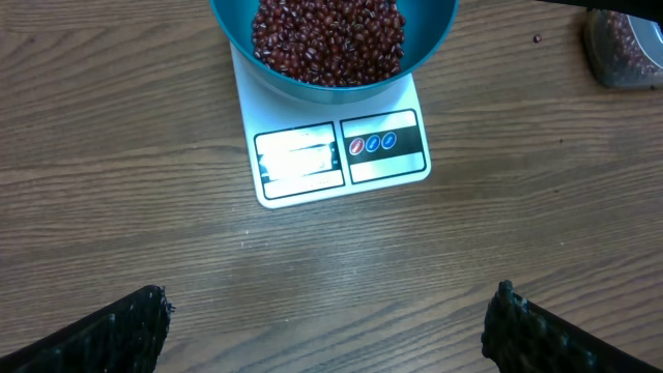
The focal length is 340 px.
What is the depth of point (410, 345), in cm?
28.4
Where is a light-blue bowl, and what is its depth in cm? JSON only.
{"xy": [429, 15], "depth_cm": 25.6}
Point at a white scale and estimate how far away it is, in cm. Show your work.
Position in the image: (333, 150)
Endpoints: (245, 128), (417, 97)
Apparent span = sqrt((417 - 245)^2 + (128 - 97)^2) = 175 px
Real span: about 15.2 cm
Depth = focal length * real span / apparent span = 340 * 15.2 / 175 = 29.5 cm
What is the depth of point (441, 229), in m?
0.30
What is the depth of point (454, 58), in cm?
33.2
